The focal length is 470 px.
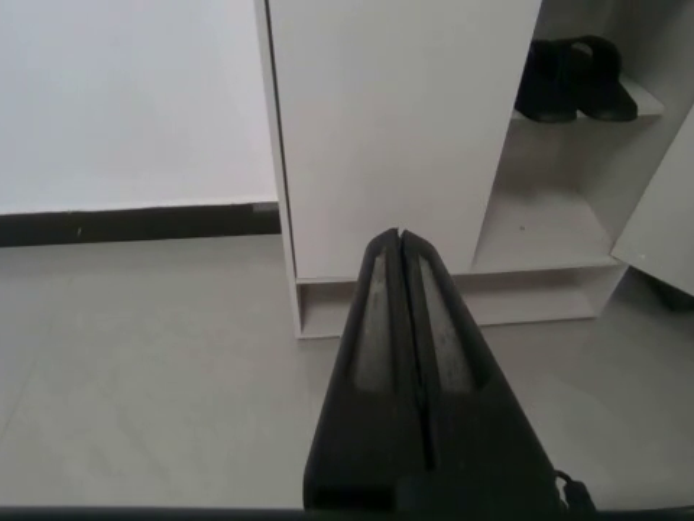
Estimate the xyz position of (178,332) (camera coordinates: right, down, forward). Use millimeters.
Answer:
(-267, 114, 762)

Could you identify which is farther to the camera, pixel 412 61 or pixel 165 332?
pixel 165 332

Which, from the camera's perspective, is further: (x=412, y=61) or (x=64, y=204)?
(x=64, y=204)

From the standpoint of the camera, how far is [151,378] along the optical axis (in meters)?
0.70

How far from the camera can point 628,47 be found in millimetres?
654

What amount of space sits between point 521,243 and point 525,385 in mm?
213

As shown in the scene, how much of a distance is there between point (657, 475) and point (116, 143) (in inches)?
36.63

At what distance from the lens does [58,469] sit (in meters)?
0.62

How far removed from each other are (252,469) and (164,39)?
59.7 cm

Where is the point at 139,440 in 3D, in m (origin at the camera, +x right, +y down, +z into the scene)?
(-0.279, 0.242, 0.643)

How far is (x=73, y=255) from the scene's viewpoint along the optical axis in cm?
87.3

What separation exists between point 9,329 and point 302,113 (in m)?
0.64

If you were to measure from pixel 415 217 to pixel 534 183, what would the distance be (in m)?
0.35

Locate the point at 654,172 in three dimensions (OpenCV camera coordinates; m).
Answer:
(0.403, -0.115, 0.610)

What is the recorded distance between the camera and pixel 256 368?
0.72 metres

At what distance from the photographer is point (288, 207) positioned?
0.54m

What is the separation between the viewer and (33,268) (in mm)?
852

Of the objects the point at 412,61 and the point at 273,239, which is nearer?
the point at 412,61

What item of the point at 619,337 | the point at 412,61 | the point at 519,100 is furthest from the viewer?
the point at 619,337

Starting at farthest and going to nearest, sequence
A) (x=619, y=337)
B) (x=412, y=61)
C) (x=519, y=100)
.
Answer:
(x=619, y=337)
(x=519, y=100)
(x=412, y=61)

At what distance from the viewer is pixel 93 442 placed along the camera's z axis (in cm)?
64.2

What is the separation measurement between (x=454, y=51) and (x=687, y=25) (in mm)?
330

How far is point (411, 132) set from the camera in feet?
1.62
